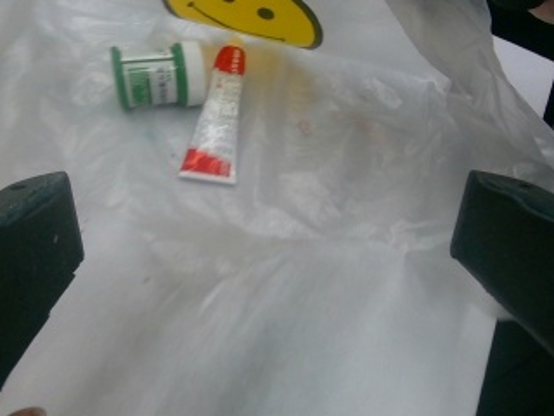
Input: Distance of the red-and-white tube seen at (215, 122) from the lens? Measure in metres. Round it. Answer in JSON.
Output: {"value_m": 0.24}
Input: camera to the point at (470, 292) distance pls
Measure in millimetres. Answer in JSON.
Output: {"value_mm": 214}
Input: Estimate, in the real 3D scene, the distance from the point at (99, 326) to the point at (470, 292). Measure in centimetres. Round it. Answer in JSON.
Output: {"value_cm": 19}
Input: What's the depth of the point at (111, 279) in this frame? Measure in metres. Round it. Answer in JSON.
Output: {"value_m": 0.18}
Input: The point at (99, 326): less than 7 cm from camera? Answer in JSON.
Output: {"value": false}
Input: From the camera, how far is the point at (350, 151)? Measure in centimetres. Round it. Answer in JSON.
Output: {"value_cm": 26}
